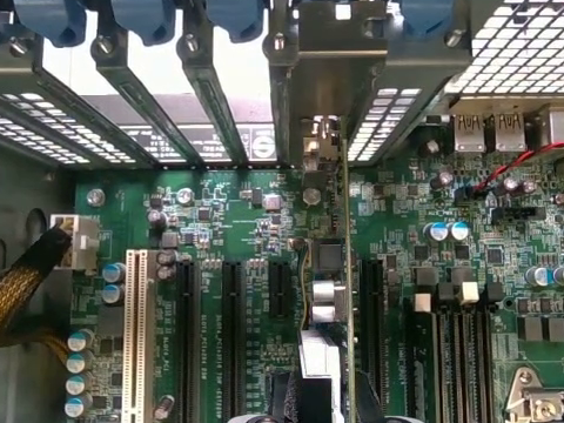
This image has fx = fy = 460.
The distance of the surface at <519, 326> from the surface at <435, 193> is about 7.0 centimetres.
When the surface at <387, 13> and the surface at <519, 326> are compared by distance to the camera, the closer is the surface at <387, 13>.
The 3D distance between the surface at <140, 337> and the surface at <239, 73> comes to 12.8 centimetres.
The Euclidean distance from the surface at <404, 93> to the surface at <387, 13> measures 2.5 centimetres.
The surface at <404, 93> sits 12.5 centimetres from the camera.
